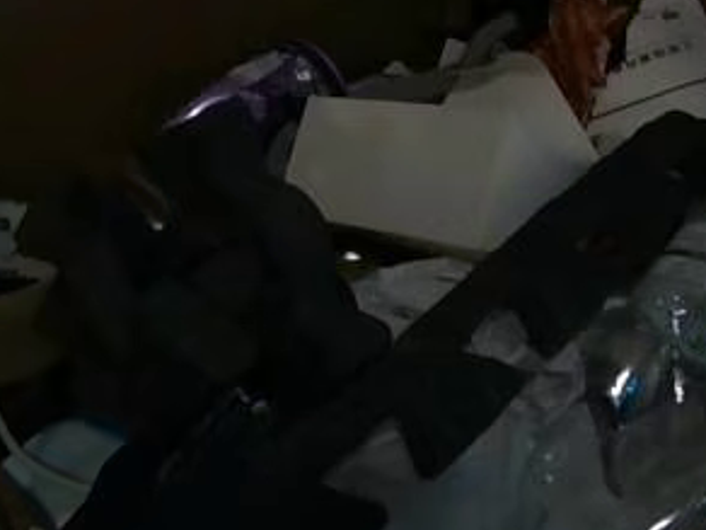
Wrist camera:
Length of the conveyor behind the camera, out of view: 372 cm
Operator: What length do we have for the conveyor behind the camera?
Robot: It's 372 cm.
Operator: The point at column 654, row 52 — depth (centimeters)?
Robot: 41.8
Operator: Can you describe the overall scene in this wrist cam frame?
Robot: It's a dim, cluttered pile of mixed items that looks like rubbish or recycling. There's a pale boxy piece near the top, clear shiny plastic at the lower right, and a lot of dark material across the left and middle. Much of the left side is too dark to make out.
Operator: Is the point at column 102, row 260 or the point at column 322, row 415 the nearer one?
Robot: point at column 322, row 415
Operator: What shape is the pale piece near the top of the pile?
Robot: It's angular and boxy, with flat faces and a step cut into its top edge.
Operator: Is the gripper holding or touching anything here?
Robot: I can't tell, because the frame is too dark to pick out the gripper clearly.
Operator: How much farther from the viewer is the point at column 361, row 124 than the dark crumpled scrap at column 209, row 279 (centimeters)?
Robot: 10.0
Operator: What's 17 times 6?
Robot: 17 times 6 is 102.
